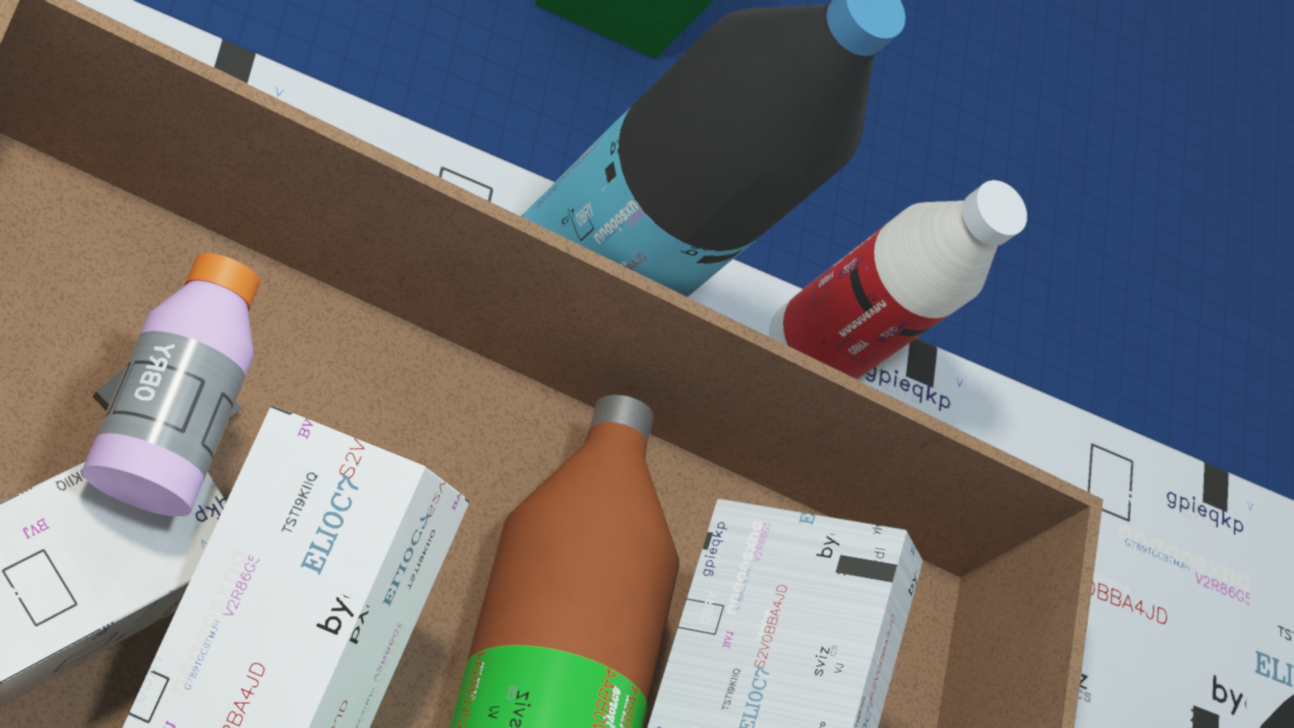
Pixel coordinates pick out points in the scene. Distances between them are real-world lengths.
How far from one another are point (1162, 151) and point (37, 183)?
200.1 centimetres

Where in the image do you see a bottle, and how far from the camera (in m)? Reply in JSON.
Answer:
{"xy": [177, 391], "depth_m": 1.048}

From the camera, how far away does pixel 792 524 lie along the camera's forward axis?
1174mm

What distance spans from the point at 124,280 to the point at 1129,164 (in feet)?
6.330

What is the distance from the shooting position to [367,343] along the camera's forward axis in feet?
4.117

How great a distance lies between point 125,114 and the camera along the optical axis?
1.167 metres

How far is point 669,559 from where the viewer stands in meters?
1.196

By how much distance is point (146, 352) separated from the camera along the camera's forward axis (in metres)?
1.058

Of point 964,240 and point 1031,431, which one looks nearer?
point 964,240

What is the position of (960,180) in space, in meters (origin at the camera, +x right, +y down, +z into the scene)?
(0.351, -0.205, 2.799)

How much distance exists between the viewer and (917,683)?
133.7 centimetres

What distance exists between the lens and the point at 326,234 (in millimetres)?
1218

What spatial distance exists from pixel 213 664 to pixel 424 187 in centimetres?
25.5

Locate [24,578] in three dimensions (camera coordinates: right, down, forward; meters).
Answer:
(-0.259, 0.090, 1.042)

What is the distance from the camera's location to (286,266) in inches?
49.20

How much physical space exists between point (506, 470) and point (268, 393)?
0.129 m

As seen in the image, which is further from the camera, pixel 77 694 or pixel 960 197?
pixel 960 197

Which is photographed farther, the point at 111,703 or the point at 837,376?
the point at 837,376
